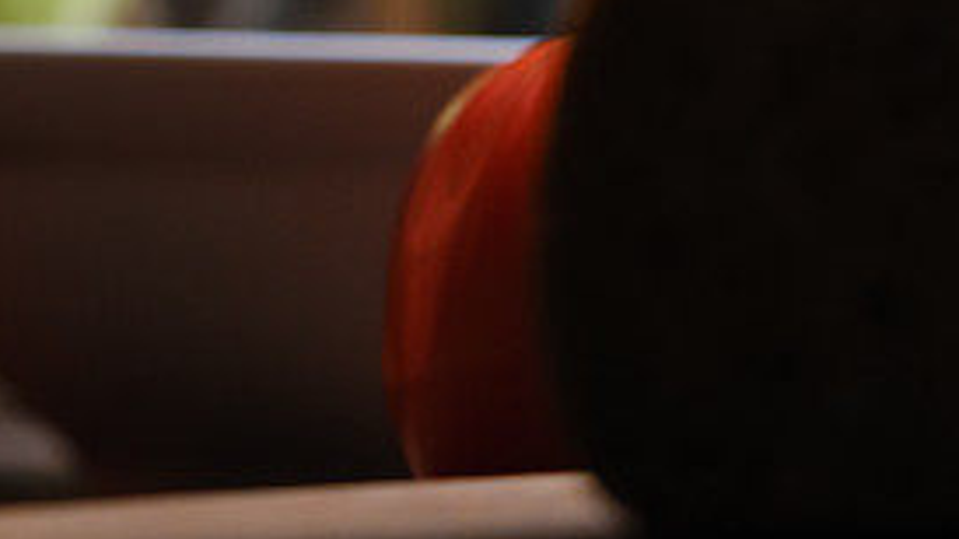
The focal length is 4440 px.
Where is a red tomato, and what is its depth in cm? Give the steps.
Pixel: (477, 281)
Edges: (463, 474), (495, 71)
Span in pixels = √((495 - 463)² + (474 - 71)²) = 404 px
Actual span ≈ 5.3 cm
Depth = focal length · actual span / span in pixels = 4440 · 5.3 / 404 = 58.2 cm
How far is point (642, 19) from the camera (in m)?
0.485
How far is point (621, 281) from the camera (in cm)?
48.3
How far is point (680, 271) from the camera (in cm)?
48.0
